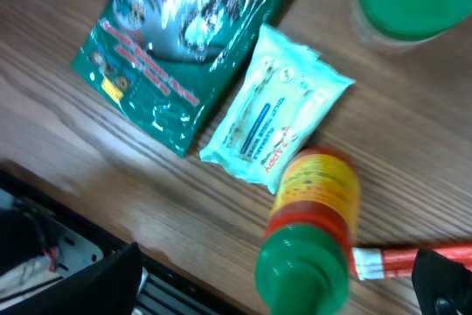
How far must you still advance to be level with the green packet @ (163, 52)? About 0.194 metres.
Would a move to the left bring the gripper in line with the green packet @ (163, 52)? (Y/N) Y
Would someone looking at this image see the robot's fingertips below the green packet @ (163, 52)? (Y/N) Y.
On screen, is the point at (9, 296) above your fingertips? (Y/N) N.
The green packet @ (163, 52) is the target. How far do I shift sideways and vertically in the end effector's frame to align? Left by 0.102 metres, up by 0.051 metres.
